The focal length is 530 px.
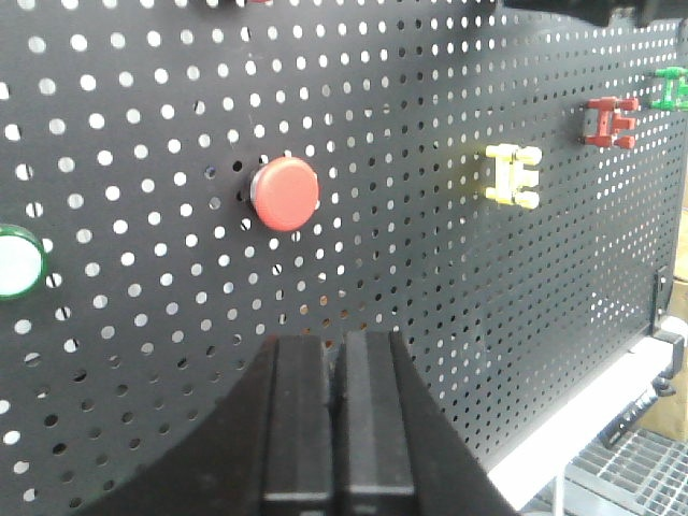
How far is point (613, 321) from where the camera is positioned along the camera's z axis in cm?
63.2

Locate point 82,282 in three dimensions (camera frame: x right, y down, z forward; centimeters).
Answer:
(-11.3, 2.2, 24.3)

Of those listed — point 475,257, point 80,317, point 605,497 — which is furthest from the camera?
point 605,497

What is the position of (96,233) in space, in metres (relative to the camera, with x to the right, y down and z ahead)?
(-0.107, 0.000, 0.242)

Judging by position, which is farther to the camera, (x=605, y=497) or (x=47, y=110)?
(x=605, y=497)

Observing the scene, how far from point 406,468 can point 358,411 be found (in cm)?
1.3

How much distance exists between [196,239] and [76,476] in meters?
0.13

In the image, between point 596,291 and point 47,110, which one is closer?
point 47,110

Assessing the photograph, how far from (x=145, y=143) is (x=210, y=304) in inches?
3.56

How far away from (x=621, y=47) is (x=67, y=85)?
50.3cm

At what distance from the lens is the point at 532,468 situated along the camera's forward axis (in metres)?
0.53

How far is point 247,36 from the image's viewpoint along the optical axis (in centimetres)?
27.1

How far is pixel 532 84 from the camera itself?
434mm

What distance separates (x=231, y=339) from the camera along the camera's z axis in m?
0.30

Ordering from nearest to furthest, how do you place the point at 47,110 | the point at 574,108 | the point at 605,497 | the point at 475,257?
1. the point at 47,110
2. the point at 475,257
3. the point at 574,108
4. the point at 605,497

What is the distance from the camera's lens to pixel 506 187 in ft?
1.26

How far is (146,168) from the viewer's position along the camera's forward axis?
0.825 feet

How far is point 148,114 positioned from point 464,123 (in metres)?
0.23

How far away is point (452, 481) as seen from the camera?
2.76 inches

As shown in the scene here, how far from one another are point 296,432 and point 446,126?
1.078 feet

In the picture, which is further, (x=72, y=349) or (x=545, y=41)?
(x=545, y=41)

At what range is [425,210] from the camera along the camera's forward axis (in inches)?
14.97

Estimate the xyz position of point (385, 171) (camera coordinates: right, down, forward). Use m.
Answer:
(0.035, -0.042, 0.349)
